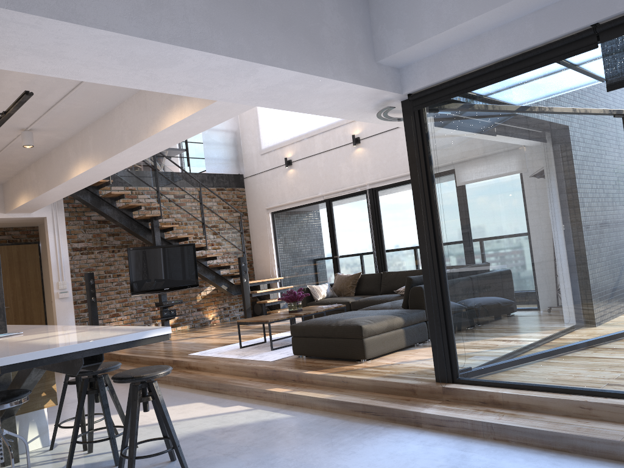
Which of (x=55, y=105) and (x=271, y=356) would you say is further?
(x=271, y=356)

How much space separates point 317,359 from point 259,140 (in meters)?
6.44

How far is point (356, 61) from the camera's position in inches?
137

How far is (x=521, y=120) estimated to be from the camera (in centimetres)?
336

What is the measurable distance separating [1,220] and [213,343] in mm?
3911

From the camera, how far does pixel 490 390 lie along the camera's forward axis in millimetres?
3487

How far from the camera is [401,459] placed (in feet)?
9.96

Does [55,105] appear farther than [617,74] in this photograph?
Yes

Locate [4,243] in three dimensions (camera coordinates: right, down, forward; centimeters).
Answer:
(-549, 2, 966)

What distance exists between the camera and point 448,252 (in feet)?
12.4

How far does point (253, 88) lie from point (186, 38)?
735 mm

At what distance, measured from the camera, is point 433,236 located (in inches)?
151

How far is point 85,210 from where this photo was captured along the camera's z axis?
895 cm

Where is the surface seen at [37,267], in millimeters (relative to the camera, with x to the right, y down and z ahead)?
(-5070, 460, 9979)

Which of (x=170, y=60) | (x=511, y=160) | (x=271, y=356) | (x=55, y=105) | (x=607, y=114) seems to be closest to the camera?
(x=170, y=60)

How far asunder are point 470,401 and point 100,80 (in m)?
2.99

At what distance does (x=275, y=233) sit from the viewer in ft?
35.2

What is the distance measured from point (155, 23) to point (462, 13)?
175 cm

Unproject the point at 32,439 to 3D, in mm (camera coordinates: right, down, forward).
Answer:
(-2099, 1483, 4060)

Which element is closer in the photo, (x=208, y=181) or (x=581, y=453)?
(x=581, y=453)

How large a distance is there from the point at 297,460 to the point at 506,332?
1555 millimetres

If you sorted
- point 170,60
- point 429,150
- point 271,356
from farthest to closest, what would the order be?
1. point 271,356
2. point 429,150
3. point 170,60

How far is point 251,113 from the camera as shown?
431 inches
